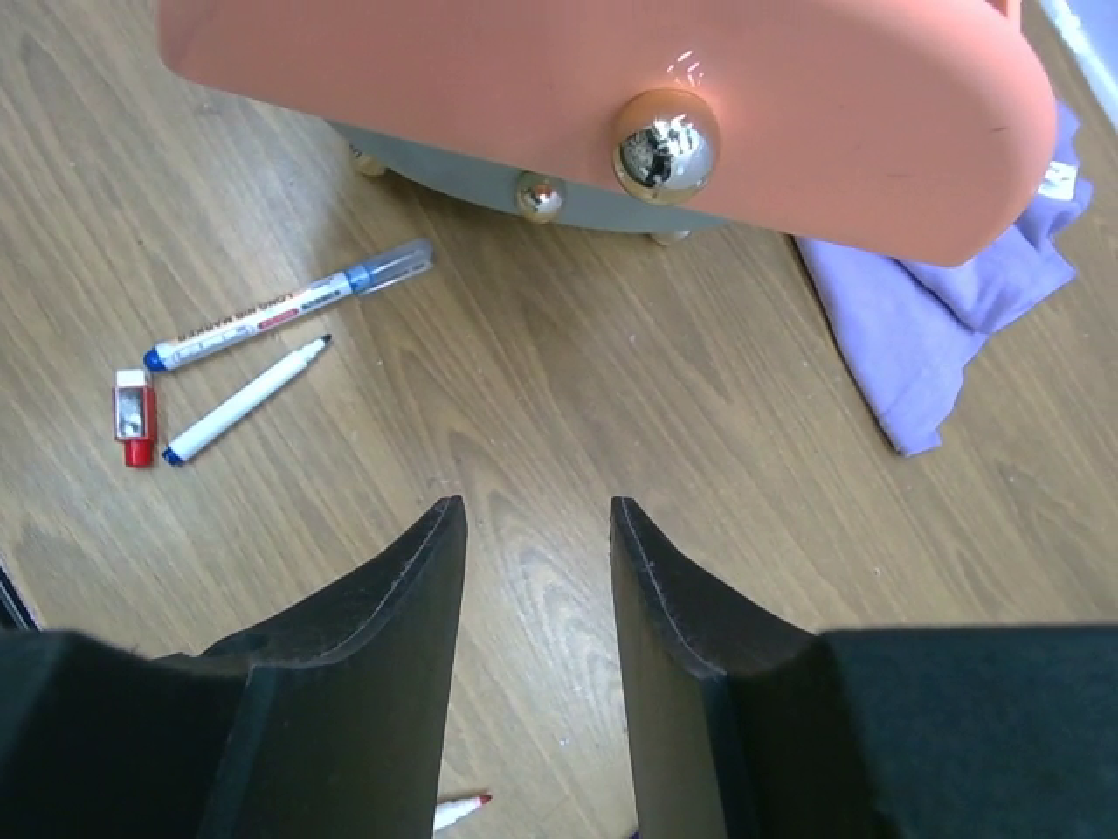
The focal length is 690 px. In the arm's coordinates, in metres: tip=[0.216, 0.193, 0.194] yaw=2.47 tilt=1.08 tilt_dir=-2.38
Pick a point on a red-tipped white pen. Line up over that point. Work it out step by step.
Red-tipped white pen: pixel (460, 808)
Going straight down, the gripper lands at: (452, 537)
Gap right in the image ≈ 0.006 m
Gap up in the image ≈ -0.117 m
Image right, in the arm's axes = (cos(yaw), sin(yaw)) = (cos(2.47), sin(2.47)) = (-0.783, 0.622)
Image up, in the arm's axes = (-sin(yaw), cos(yaw)) = (-0.622, -0.783)
Move = gap right × image right + gap up × image up = 0.006 × (-0.783, 0.622) + (-0.117) × (-0.622, -0.783) = (0.068, 0.095) m
New position = tip + move = (0.216, 0.193) + (0.068, 0.095) = (0.284, 0.288) m
Length of the move = √(0.068² + 0.095²) = 0.117 m
Lined up before the move (within 0.02 m)? 0.117 ≥ 0.02, so no
